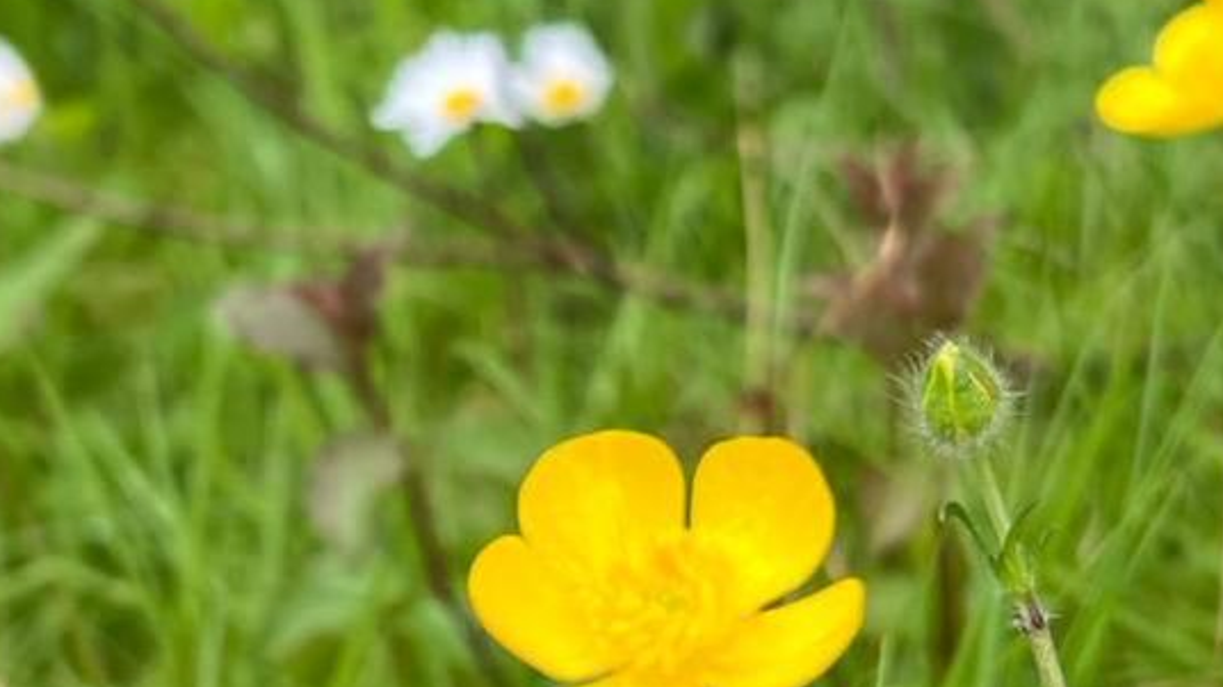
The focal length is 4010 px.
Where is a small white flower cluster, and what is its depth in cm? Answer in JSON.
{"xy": [493, 85], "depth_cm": 45.6}
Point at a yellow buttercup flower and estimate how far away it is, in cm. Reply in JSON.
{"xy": [667, 583], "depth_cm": 27.4}
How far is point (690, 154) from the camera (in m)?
0.51
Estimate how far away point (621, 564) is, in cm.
27.7
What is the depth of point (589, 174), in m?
0.51
